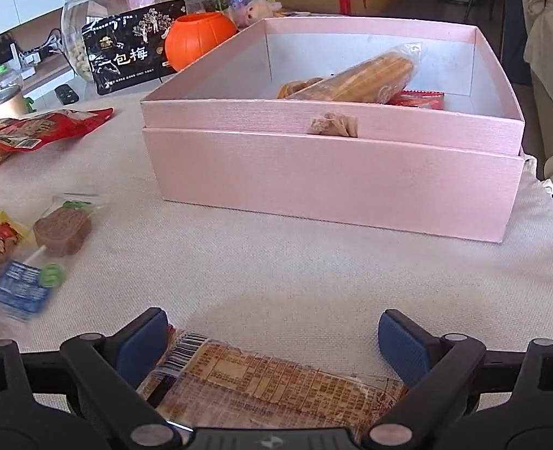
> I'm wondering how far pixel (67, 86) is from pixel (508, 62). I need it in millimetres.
1852 millimetres or so.
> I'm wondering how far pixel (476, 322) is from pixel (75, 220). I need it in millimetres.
220 millimetres or so.
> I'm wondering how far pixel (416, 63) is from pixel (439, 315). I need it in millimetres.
233 millimetres or so.
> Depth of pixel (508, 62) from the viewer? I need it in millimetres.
Maybe 1610 millimetres.
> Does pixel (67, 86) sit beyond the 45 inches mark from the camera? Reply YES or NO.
NO
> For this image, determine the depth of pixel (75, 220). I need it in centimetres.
It's 22.3 centimetres away.
